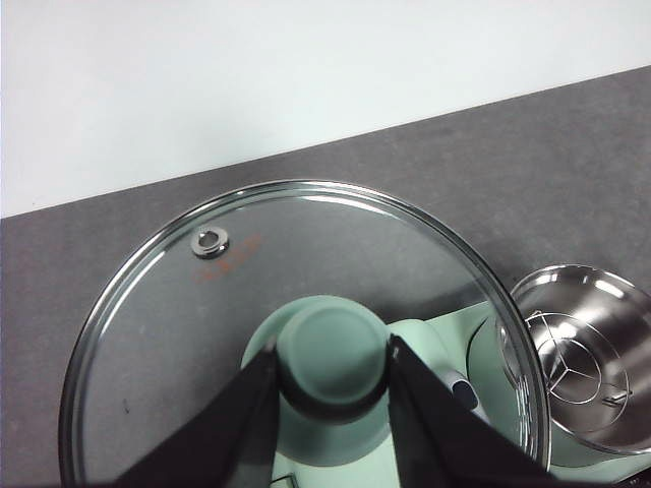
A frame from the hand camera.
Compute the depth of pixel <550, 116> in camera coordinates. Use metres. Close to 0.724 m.
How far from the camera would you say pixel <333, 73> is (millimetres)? I'd estimate 576 mm.
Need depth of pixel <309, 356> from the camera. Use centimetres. 11.1 cm or so.
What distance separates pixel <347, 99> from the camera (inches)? It's roughly 24.4 in from the lens.
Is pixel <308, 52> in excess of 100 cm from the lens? no
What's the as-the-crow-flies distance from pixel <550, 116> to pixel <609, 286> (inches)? My estimate is 15.4 in.
